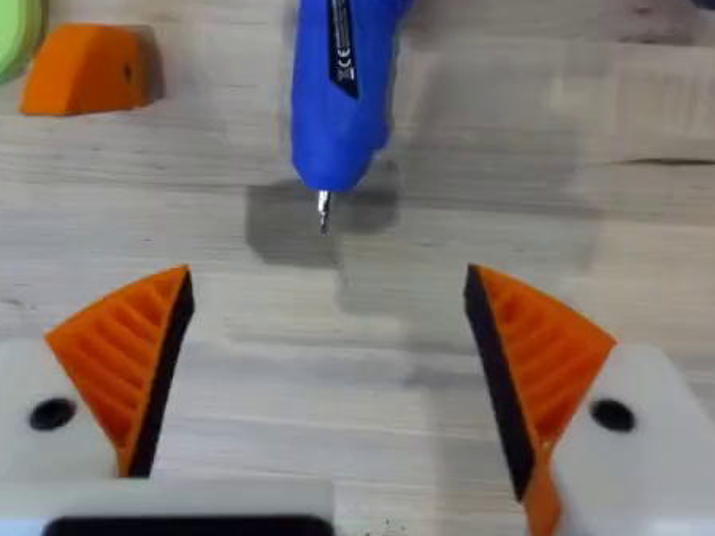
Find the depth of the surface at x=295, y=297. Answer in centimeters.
The estimated depth of the surface at x=295, y=297 from the camera is 34 centimeters.
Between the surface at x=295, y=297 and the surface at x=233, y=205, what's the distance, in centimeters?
The Euclidean distance from the surface at x=295, y=297 to the surface at x=233, y=205 measures 7 centimeters.
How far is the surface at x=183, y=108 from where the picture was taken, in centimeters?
The surface at x=183, y=108 is at a depth of 31 centimeters.
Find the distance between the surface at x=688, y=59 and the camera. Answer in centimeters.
The range from the camera to the surface at x=688, y=59 is 30 centimeters.
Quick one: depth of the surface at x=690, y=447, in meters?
Relative to the camera, the surface at x=690, y=447 sits at a depth of 0.12 meters.
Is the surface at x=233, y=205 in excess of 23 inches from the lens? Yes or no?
no
